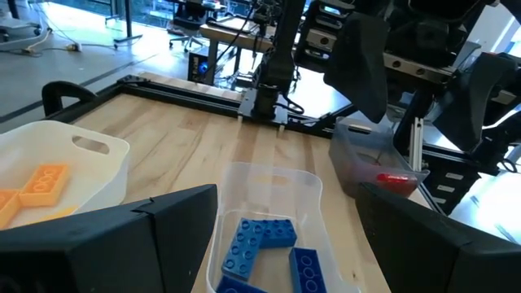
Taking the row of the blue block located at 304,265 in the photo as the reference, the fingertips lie above it.
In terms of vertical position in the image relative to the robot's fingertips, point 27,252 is further down.
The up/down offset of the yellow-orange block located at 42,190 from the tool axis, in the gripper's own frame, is 0.105 m down.
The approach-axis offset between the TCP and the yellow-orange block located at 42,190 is 0.192 m.
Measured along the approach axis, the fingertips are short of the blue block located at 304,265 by 0.153 m.
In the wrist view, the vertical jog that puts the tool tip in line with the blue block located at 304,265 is 0.185 m down.
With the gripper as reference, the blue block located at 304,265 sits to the right.
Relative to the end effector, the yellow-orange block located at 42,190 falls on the left.
